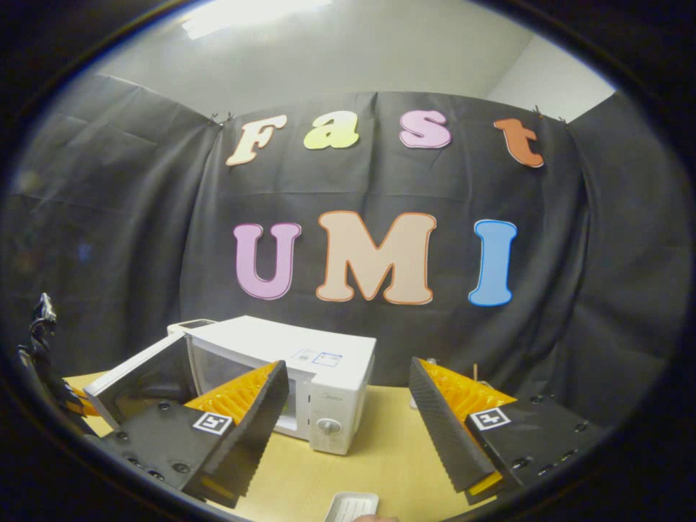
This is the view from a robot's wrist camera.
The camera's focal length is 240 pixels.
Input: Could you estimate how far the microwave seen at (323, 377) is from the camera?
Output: ~0.336 metres
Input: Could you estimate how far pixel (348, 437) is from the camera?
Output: ~0.310 metres
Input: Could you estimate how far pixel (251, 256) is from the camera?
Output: ~0.800 metres
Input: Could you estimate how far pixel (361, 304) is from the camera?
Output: ~0.704 metres
